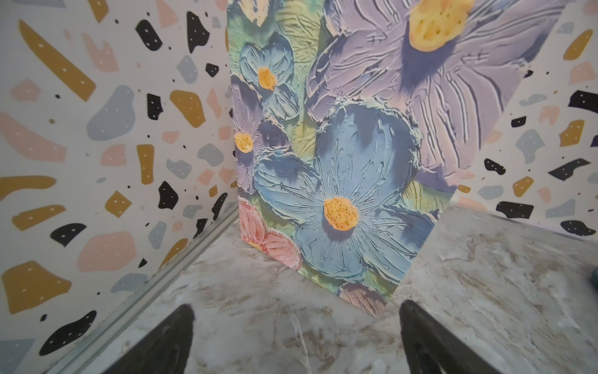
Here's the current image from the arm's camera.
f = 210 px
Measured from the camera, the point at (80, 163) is 21.5 cm away.
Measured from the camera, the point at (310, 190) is 21.7 cm away.
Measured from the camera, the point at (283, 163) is 21.8 cm away.
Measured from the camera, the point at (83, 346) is 23.9 cm away.
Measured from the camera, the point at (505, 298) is 27.8 cm away.
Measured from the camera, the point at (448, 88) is 12.4 cm away.
